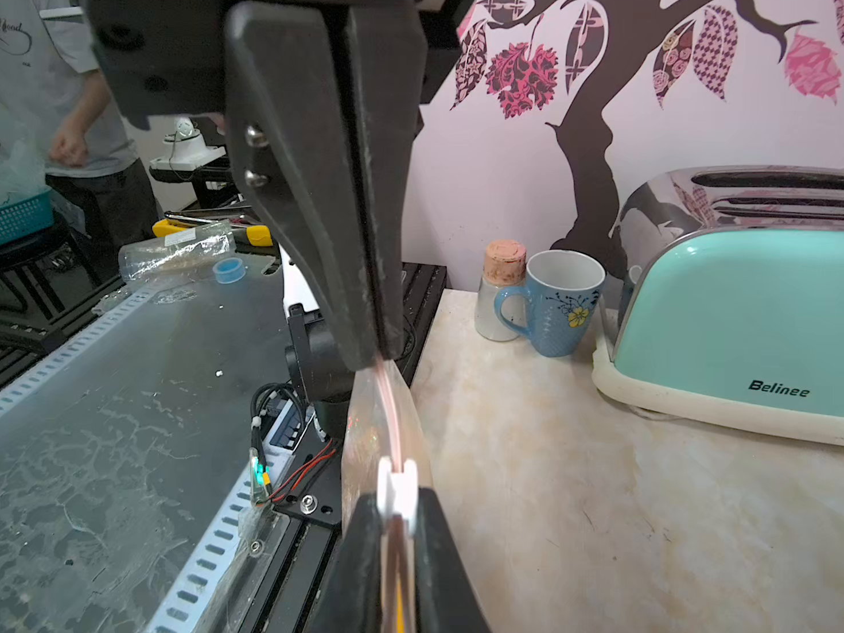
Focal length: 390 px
Give the coordinates of the blue mug relative to where the fingertips meet when the gripper is closed, in m, camera axes x forward, y right, z up.

[0.358, 0.198, 0.072]

Using the camera's axis convention (x forward, y right, z up), give the vector in m that goes from the gripper's fingertips to the toaster.

[0.220, 0.316, 0.027]

